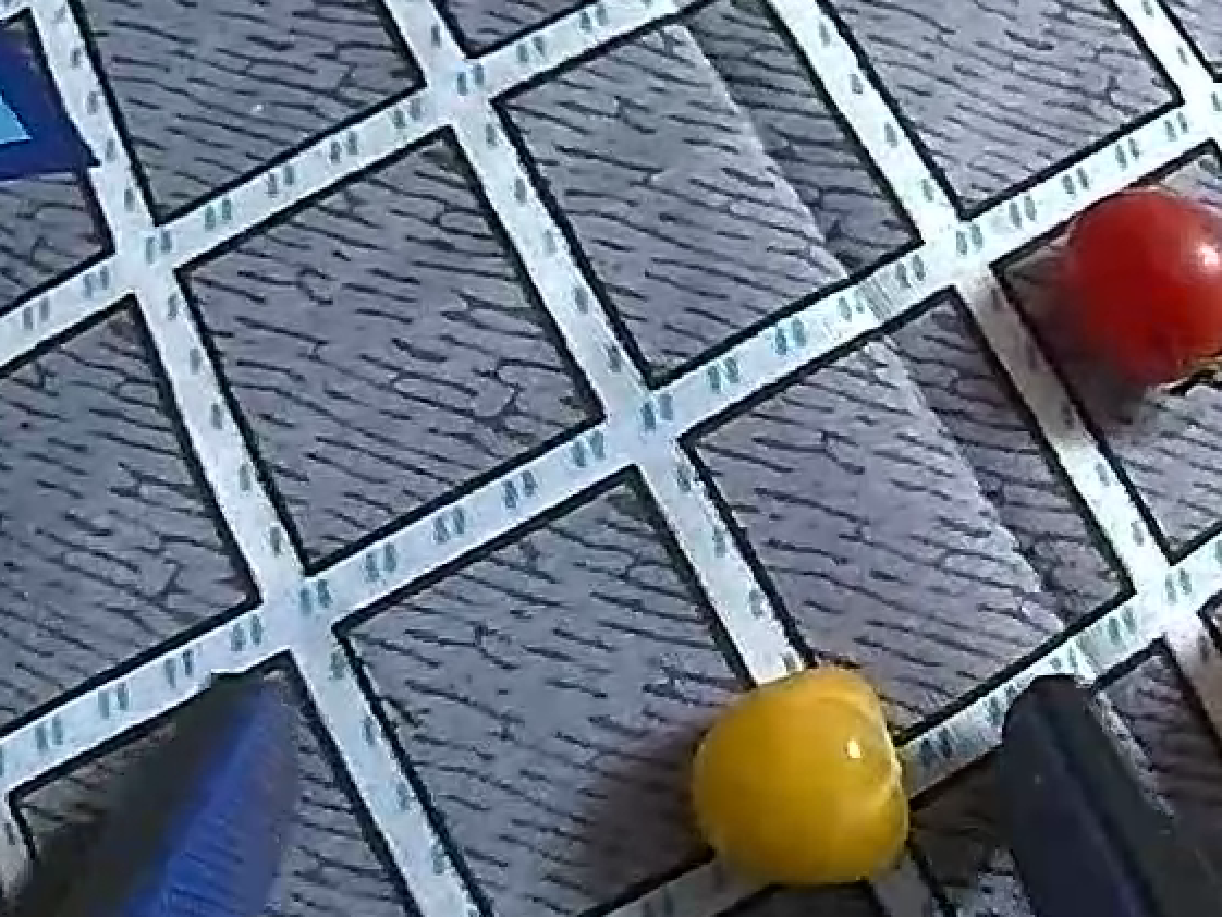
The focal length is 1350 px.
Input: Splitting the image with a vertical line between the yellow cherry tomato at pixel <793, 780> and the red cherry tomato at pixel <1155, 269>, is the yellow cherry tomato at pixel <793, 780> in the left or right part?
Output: Left
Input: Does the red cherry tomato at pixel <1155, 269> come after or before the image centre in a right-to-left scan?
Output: Before
